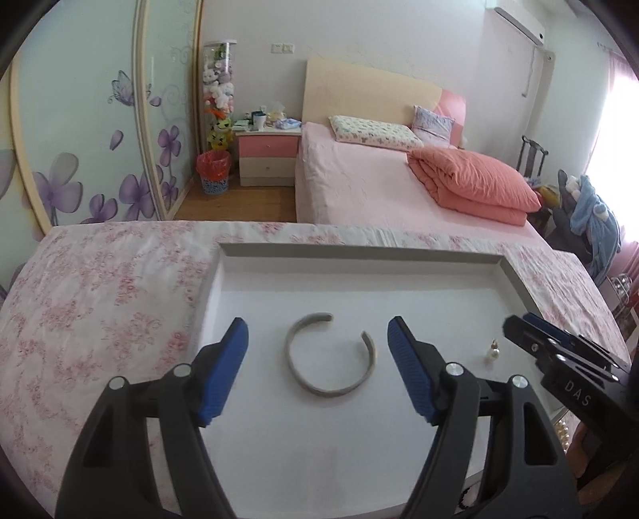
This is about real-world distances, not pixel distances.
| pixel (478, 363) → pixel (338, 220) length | 0.71 m |
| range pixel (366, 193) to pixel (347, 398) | 0.96 m |
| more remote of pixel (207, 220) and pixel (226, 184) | pixel (226, 184) |
